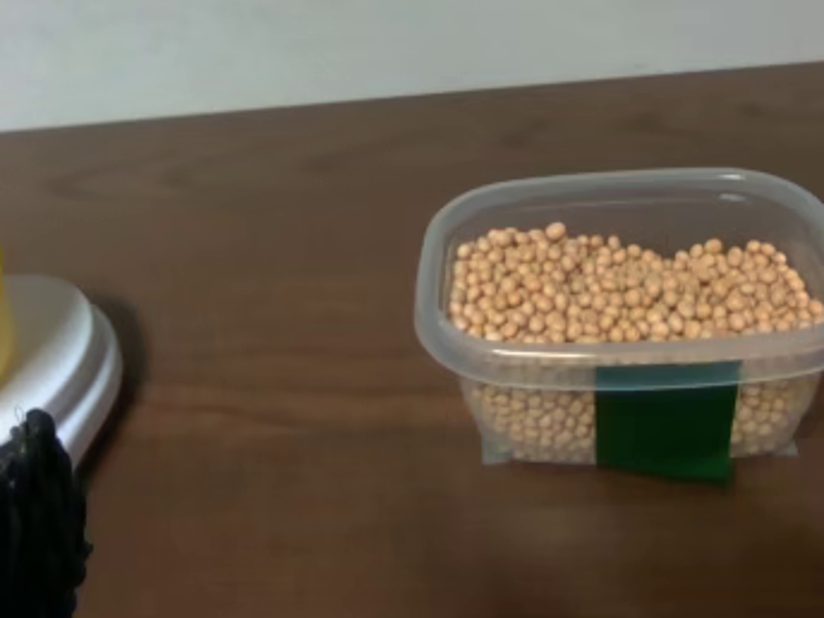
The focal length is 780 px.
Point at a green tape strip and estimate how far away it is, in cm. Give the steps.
Location: (664, 427)
Edges: (596, 415), (729, 427)
Apparent span = sqrt((729 - 596)^2 + (427 - 415)^2) = 134 px
Actual span: about 4.7 cm
Distance from the camera = focal length * actual span / apparent span = 780 * 4.7 / 134 = 27.4 cm
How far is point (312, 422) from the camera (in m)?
0.34
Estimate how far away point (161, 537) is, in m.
0.29
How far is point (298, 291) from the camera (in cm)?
41.7
